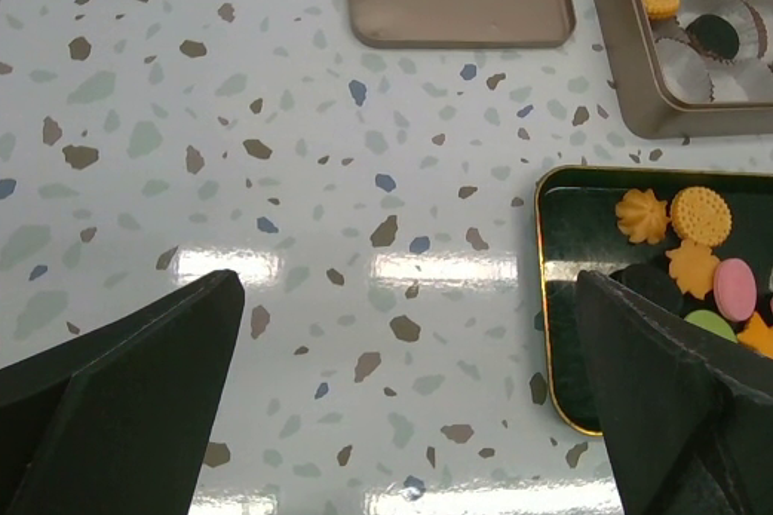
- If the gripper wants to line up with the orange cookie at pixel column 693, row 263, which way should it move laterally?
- Right
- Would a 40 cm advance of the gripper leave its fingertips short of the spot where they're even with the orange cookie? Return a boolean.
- False
